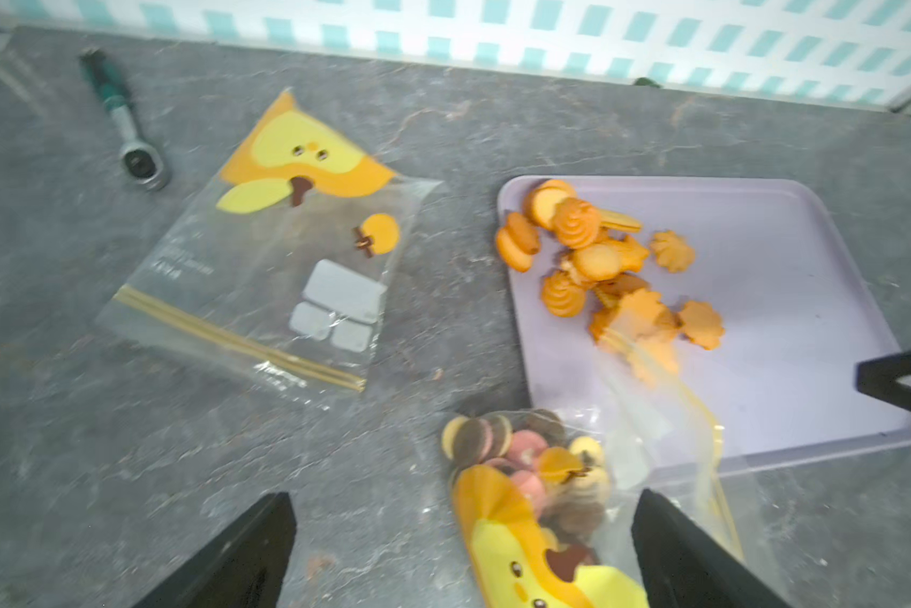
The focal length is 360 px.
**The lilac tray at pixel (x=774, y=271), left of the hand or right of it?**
Hmm, right.

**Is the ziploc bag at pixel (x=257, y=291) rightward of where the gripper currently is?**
No

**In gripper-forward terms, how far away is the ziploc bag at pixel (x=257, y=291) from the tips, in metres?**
Roughly 0.166 metres.

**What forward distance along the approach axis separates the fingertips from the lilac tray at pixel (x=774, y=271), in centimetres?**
Something like 28.6 centimetres.

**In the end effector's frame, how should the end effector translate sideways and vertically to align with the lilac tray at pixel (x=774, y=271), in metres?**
Go 0.326 metres to the right and 0.045 metres down.

